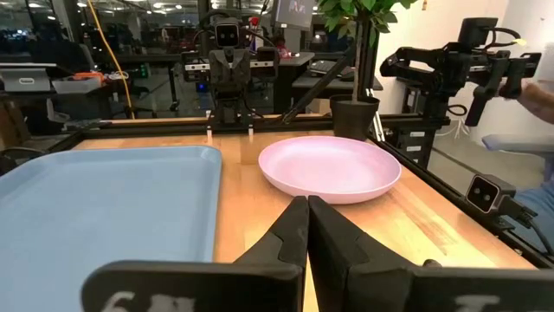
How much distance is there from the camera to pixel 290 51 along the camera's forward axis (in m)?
1.448

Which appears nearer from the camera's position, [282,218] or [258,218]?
[282,218]

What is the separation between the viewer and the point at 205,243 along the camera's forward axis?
0.320 metres

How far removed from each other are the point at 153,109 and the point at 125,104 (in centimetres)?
70.3

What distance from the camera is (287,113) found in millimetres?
774

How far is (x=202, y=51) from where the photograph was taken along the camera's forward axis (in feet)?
1.838

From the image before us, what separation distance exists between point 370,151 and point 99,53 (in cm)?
347.1

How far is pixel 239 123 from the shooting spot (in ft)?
2.461

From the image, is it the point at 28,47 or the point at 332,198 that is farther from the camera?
the point at 28,47

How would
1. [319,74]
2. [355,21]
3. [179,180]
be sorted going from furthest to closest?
[319,74] > [355,21] > [179,180]

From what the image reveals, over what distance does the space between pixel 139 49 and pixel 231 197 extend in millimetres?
3521

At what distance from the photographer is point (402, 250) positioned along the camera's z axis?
33.9 cm

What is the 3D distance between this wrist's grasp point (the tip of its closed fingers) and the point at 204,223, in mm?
296

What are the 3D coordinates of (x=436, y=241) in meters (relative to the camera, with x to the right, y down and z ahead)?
(0.201, 0.106, 0.355)

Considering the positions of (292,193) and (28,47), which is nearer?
(292,193)

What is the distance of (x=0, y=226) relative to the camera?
14.64 inches

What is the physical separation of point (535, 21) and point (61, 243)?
2.809 meters

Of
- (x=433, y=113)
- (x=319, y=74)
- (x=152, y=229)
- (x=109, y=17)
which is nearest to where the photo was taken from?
(x=152, y=229)

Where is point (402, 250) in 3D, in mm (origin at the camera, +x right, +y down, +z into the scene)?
(149, 112, 337)

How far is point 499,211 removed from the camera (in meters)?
0.379

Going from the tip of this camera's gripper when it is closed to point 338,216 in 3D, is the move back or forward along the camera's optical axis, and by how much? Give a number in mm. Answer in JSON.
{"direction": "back", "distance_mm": 25}

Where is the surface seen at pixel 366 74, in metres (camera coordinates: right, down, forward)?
(0.217, -0.208, 0.696)

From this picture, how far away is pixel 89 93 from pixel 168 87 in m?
1.736

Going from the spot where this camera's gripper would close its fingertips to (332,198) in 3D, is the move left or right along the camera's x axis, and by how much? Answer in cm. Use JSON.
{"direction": "right", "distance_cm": 6.7}

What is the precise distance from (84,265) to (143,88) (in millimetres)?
3554

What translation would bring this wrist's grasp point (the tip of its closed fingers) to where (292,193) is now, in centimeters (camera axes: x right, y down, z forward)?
(1.0, 3.6, 33.2)

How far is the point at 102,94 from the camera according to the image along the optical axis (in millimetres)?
2057
